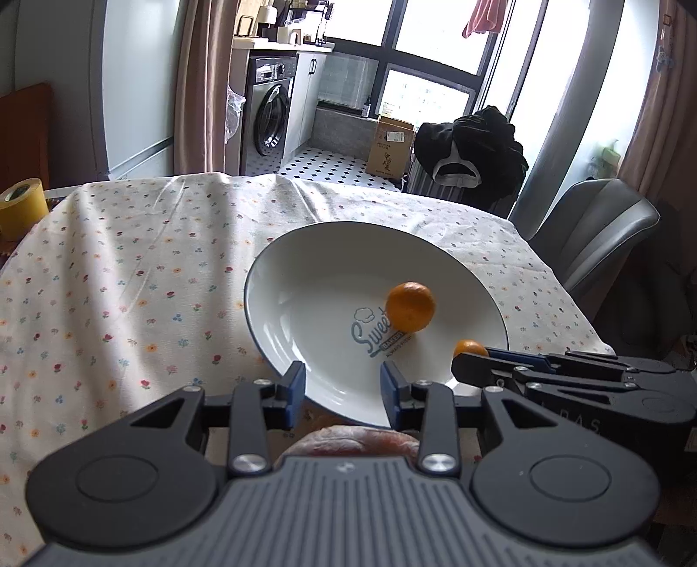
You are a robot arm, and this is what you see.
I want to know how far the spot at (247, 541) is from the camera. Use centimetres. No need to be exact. 4
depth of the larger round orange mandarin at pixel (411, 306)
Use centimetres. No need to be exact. 25
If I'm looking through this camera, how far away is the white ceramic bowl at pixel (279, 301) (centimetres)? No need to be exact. 24
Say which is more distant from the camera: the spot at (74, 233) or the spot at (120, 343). spot at (74, 233)
